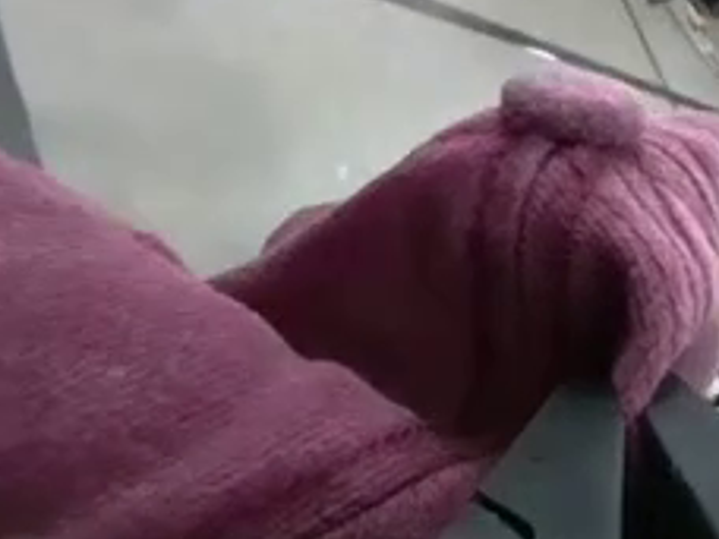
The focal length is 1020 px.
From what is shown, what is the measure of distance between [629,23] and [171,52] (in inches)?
121.96

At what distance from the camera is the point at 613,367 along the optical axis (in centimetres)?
10.1

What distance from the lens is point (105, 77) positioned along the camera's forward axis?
6.500 feet

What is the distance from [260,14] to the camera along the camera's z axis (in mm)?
2475

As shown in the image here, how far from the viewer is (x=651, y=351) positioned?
101mm

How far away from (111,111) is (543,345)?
6.307 ft

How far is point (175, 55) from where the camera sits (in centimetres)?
216.6

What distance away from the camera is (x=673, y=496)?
7.6cm

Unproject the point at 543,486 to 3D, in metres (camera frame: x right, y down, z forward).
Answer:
(0.014, 0.016, 0.075)

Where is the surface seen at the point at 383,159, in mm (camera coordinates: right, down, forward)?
(68, -278, 2585)

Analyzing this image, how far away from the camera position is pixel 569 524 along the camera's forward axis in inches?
2.71

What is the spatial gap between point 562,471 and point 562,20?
4148 millimetres

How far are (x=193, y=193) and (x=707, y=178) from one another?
1920 millimetres

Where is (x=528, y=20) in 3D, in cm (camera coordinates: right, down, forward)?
(63.2, -92.7, 373.4)

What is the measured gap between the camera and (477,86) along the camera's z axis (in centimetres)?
319.9

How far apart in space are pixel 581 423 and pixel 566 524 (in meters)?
0.02

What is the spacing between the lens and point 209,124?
214.6cm
